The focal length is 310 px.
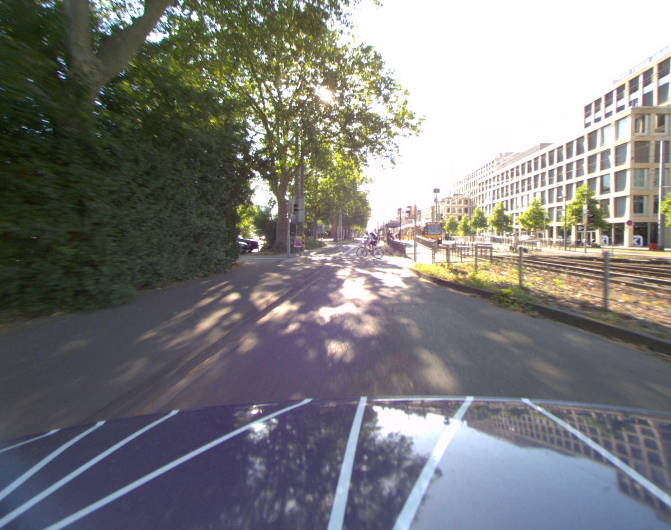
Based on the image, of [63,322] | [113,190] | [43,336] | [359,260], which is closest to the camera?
[43,336]

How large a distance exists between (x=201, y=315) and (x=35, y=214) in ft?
10.4

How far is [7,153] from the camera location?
5.14 meters

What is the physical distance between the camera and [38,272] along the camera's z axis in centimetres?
554

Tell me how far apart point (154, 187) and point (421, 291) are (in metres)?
6.90

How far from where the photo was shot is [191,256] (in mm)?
9506

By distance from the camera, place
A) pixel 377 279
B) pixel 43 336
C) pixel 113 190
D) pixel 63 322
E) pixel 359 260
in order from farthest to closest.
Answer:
1. pixel 359 260
2. pixel 377 279
3. pixel 113 190
4. pixel 63 322
5. pixel 43 336

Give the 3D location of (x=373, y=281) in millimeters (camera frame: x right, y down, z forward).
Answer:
(1322, 539, 10505)

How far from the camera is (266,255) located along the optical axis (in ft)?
71.5

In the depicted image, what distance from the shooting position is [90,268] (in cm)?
593

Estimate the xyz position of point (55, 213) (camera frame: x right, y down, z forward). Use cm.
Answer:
(-459, -88, 561)

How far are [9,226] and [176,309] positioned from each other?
2703mm

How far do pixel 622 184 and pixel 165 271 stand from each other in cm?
5654

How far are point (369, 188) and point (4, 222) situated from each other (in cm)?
5870

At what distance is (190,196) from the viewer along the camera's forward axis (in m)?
8.52

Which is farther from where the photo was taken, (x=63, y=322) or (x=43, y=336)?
(x=63, y=322)

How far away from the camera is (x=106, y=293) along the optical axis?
244 inches

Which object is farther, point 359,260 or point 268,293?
point 359,260

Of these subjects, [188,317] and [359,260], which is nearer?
[188,317]

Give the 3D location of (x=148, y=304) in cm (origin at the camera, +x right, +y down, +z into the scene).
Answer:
(-384, 79, 703)

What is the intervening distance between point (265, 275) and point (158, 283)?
3.75 meters

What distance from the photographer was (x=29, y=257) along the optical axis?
215 inches

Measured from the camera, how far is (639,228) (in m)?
45.3
